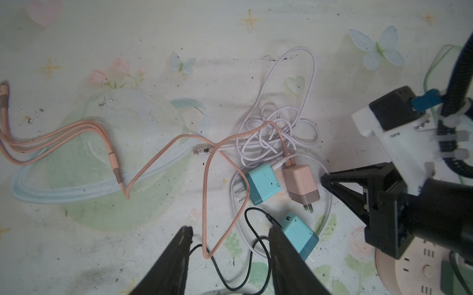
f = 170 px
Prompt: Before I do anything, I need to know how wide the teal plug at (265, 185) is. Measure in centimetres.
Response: 4.0 centimetres.

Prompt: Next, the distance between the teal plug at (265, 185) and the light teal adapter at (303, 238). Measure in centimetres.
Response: 8.3 centimetres.

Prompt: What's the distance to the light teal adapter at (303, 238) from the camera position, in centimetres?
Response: 22.4 centimetres.

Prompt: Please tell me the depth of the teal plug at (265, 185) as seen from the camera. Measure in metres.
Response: 0.228 metres.

